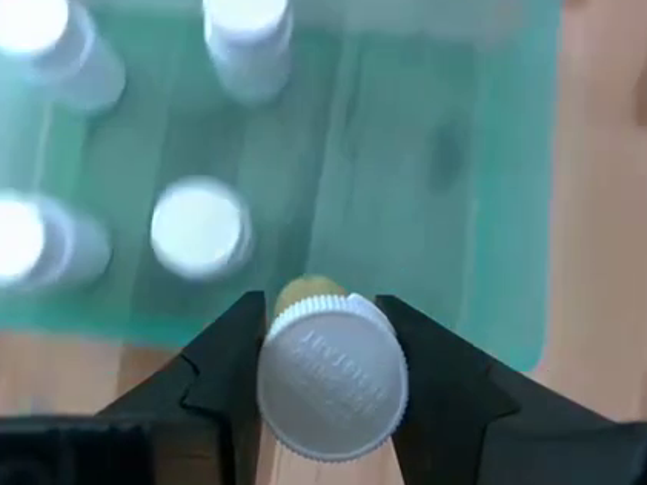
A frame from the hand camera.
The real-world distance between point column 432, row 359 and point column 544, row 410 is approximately 0.018 metres.
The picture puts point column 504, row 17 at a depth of 0.280 metres.
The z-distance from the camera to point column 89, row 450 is 0.033 metres.
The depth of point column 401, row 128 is 0.272 metres.
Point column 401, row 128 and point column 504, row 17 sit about 0.085 metres from each other.
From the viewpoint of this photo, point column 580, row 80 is 0.280 metres away.
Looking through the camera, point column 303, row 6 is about 0.276 metres away.
